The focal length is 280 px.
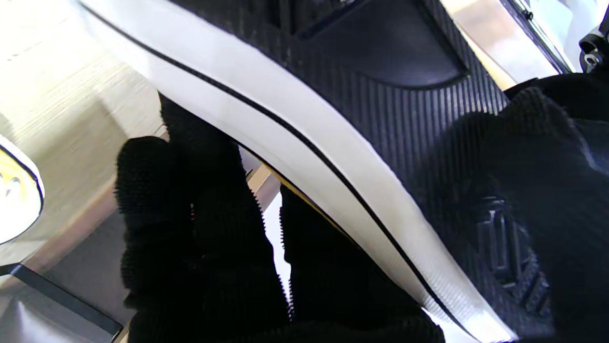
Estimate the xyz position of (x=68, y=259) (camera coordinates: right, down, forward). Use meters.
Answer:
(-0.333, 0.124, 0.402)

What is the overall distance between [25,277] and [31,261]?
2.0cm

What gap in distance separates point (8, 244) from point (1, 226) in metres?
0.197

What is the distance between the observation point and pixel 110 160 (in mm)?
378

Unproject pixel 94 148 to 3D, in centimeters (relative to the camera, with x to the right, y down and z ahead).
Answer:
(-23.6, -2.6, 32.0)

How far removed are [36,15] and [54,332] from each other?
1.331ft

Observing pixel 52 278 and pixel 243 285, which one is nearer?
pixel 243 285

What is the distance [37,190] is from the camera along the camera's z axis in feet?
0.635

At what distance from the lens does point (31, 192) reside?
7.30 inches

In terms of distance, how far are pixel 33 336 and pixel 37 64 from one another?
1.231 feet

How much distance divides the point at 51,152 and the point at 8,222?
0.374 ft

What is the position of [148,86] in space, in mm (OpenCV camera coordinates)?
(-178, -97, 325)

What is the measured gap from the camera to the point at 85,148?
0.306 metres

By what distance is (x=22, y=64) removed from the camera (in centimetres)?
17.2

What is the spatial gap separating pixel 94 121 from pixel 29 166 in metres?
0.118

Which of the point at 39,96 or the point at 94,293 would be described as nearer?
the point at 39,96

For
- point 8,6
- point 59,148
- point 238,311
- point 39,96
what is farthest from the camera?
point 59,148

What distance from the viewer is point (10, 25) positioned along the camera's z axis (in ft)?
0.490

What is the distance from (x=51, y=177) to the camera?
0.286 metres

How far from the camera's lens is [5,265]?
32.4 cm

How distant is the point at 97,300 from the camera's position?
0.398 meters

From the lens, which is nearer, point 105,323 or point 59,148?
point 59,148

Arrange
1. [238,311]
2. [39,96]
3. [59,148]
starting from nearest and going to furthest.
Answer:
[238,311] → [39,96] → [59,148]
